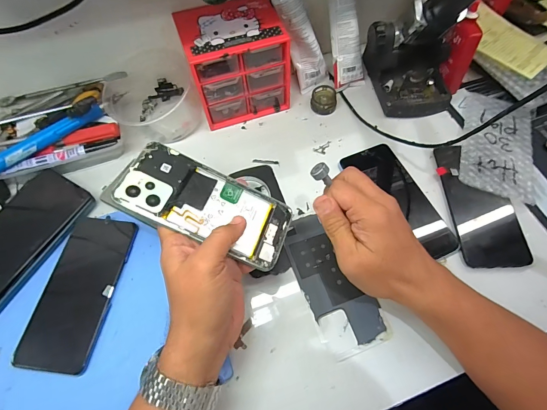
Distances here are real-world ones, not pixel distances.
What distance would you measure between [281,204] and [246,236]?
0.055 m

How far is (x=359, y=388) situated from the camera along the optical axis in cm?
31.5

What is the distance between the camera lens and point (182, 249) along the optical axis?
28.6cm

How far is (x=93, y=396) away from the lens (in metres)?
0.317

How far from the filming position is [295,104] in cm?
48.7

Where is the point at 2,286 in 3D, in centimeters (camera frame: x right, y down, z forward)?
(-28.3, 8.4, 35.8)

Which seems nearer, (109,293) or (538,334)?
(538,334)

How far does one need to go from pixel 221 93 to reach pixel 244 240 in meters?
0.224

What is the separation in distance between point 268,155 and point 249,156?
0.086 ft

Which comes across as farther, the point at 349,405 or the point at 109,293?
the point at 109,293

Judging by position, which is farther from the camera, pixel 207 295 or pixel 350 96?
pixel 350 96

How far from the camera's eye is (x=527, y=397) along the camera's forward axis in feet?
0.870

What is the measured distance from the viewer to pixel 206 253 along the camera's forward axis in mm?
264

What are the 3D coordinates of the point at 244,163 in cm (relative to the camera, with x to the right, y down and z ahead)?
(-3.9, -5.7, 44.0)

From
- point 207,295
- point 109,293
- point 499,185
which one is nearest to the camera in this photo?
point 207,295

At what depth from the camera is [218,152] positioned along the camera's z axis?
45.4 centimetres

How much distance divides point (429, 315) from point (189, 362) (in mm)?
204

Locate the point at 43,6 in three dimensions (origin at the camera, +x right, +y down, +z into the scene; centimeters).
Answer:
(-27.2, -23.6, 38.9)

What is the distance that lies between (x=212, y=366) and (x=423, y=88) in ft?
1.539

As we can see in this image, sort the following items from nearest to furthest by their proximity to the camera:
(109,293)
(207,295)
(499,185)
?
(207,295) < (109,293) < (499,185)

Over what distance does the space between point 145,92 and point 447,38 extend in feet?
1.443

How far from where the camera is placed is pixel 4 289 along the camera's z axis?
0.358 meters

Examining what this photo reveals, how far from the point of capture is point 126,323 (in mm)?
348
